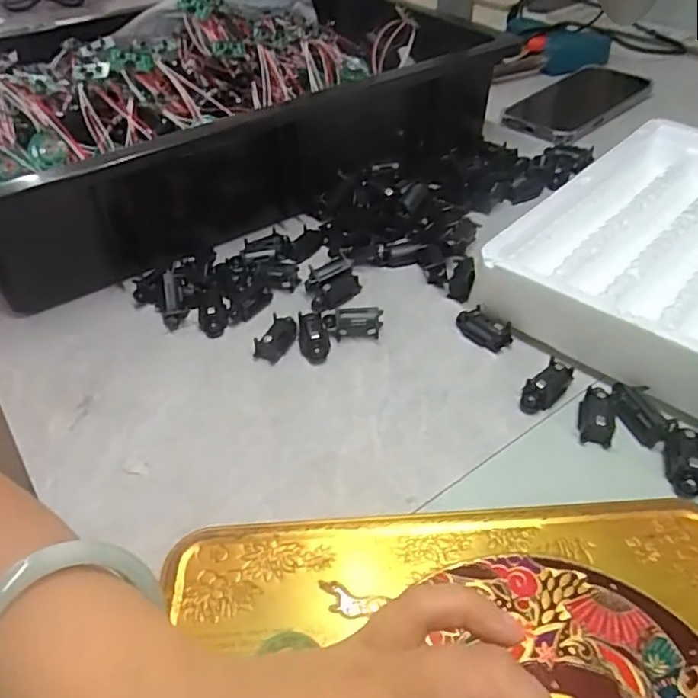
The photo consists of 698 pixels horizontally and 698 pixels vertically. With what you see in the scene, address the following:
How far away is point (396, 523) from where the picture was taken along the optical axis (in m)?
0.26

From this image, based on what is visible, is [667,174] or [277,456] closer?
[277,456]

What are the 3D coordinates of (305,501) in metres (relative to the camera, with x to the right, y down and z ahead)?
(-0.021, 0.073, 0.286)

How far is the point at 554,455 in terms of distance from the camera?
299mm

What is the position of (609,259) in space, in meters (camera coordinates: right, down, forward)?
(0.159, -0.055, 0.365)

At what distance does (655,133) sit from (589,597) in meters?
0.38

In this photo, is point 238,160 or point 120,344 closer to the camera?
point 120,344

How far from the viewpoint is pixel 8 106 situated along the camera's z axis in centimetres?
45.4

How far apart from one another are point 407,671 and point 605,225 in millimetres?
328

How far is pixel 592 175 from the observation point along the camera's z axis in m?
0.42

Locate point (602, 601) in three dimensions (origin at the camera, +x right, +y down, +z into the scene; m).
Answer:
(0.098, 0.097, 0.231)

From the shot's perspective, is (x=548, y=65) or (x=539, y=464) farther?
(x=548, y=65)

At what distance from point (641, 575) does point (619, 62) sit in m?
0.64

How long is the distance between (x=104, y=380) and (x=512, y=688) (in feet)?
0.94

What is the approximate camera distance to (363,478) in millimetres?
295

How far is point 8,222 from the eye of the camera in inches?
13.87

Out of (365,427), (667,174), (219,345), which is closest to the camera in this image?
(365,427)

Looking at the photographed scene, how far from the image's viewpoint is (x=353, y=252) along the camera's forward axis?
411 millimetres

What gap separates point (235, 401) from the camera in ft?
1.09

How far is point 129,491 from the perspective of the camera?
0.962 ft

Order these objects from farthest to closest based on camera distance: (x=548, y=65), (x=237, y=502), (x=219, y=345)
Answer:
(x=548, y=65) > (x=219, y=345) > (x=237, y=502)

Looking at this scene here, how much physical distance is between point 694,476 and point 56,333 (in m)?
0.37

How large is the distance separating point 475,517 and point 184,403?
17.1 cm
